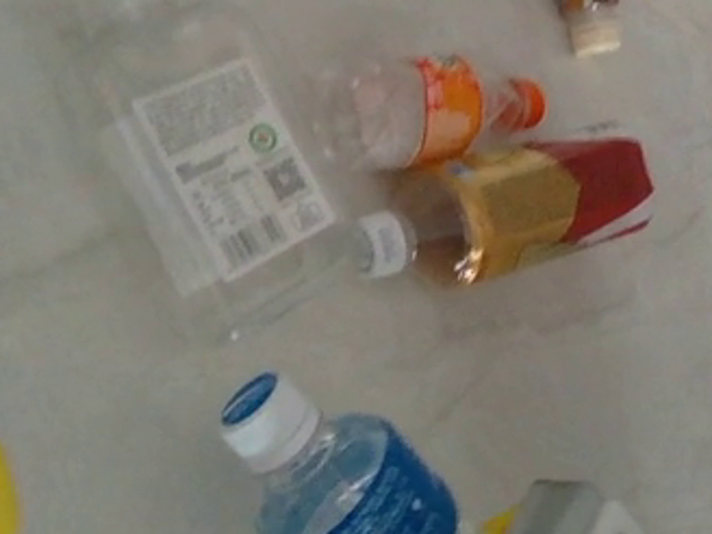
(1) If you index the photo as a matrix with rows counted from the top, does the bottle at pixel 354,519 sit in a later row than the white cap at pixel 268,417?
Solution: yes
(2) If y coordinates were measured upward from the bottom edge of the photo, which of the white cap at pixel 268,417 or the bottle at pixel 354,519 would have the smaller y?
Solution: the bottle
